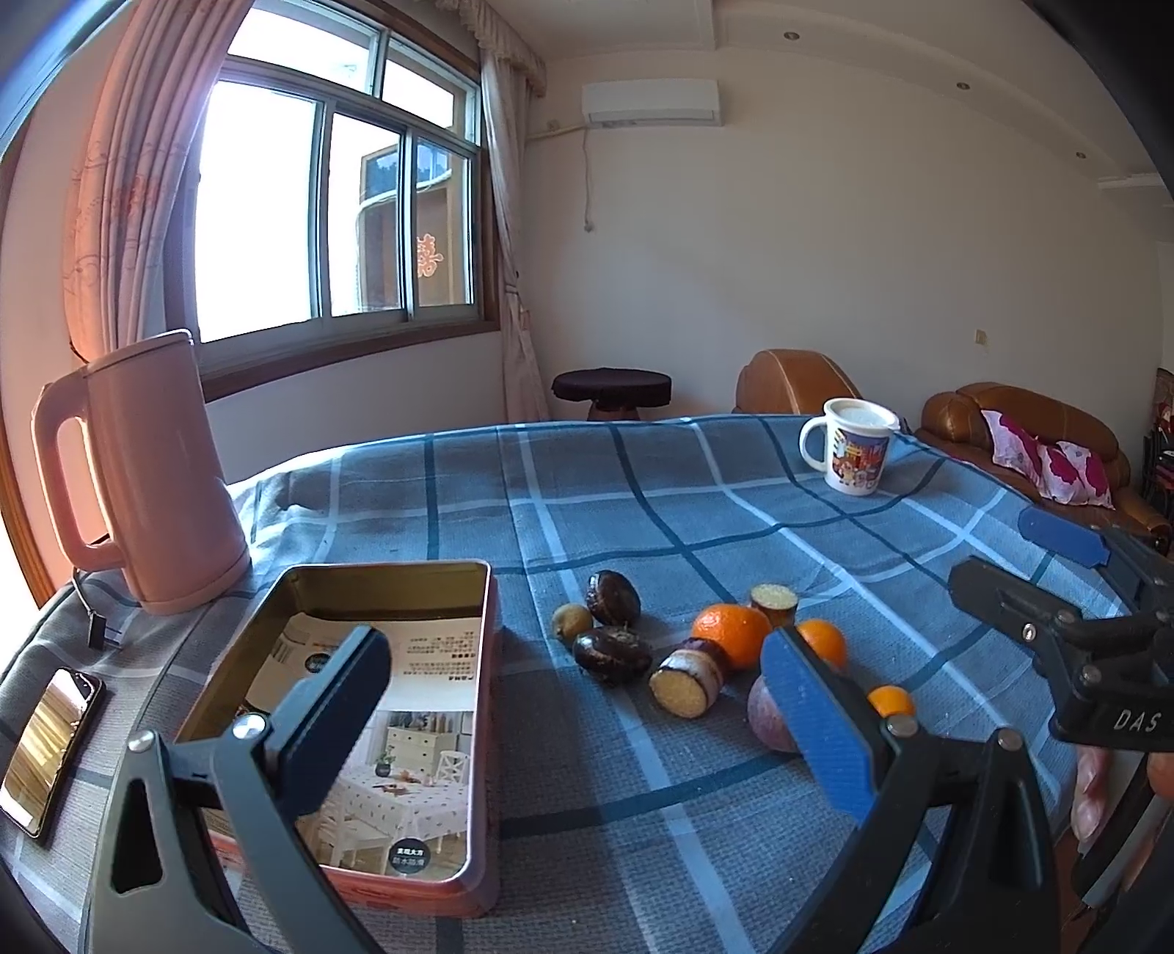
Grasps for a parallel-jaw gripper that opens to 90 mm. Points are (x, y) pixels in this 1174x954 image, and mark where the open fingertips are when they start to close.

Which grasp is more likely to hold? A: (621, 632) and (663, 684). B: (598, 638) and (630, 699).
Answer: B

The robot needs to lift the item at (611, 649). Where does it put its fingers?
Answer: [[580, 715], [664, 638]]

